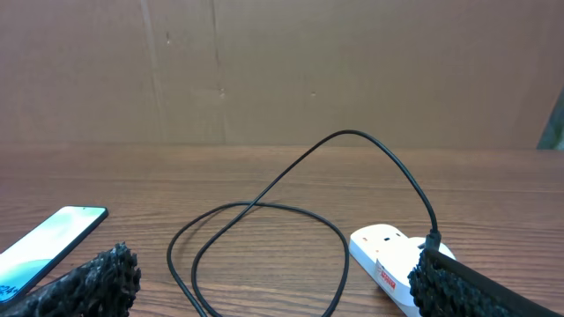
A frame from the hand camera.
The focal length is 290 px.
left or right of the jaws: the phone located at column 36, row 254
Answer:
left
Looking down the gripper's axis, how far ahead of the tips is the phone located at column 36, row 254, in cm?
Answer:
~18.8 centimetres
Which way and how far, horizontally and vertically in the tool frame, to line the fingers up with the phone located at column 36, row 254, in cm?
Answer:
left 29.4 centimetres / down 17.6 centimetres
